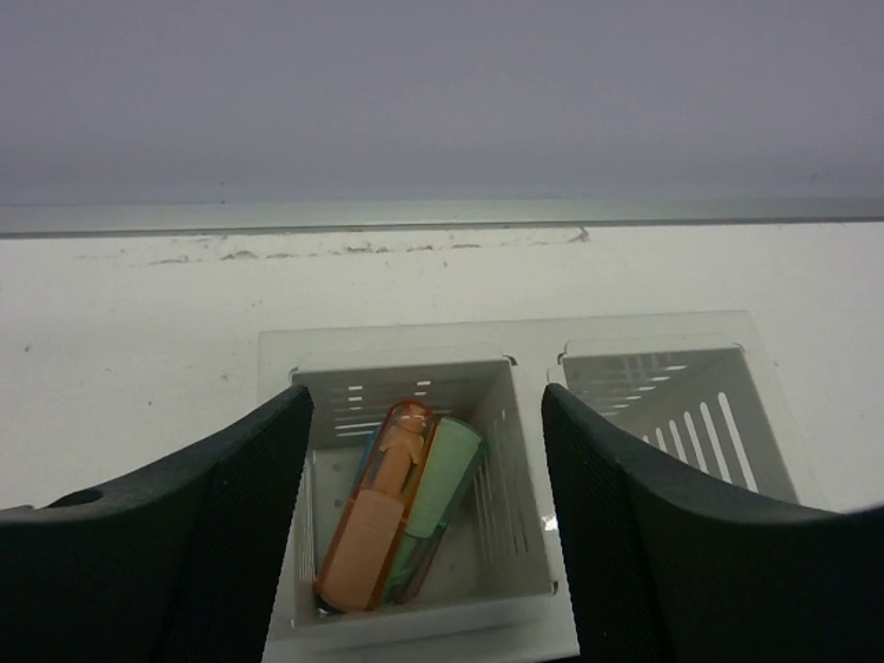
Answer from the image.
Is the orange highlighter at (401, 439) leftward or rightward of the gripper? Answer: left
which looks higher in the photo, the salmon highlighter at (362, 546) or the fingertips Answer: the fingertips
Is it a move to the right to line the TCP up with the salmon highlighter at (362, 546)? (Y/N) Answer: N
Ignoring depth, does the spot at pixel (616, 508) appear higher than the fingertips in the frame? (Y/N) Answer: N
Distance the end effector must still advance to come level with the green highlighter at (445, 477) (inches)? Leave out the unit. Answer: 0.7
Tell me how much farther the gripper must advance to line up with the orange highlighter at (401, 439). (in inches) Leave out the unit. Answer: 1.1
